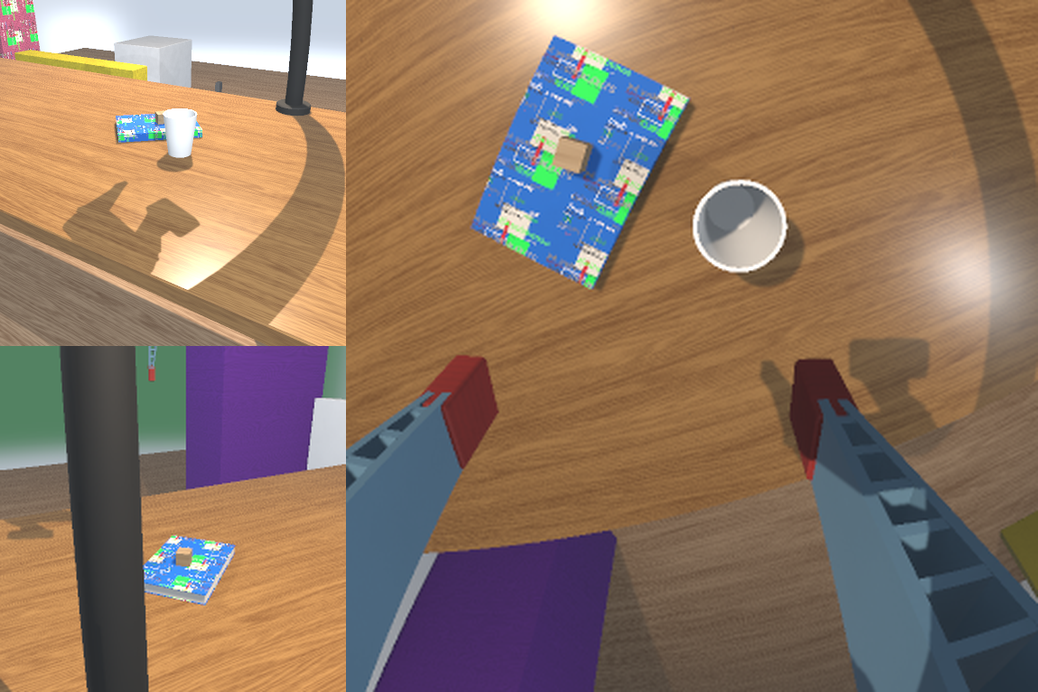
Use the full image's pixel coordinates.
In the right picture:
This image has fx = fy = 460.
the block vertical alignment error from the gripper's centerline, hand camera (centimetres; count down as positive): -3.9
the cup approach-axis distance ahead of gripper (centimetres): 31.0
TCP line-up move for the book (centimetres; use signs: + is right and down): [-5.6, -1.9]
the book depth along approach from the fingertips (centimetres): 29.6
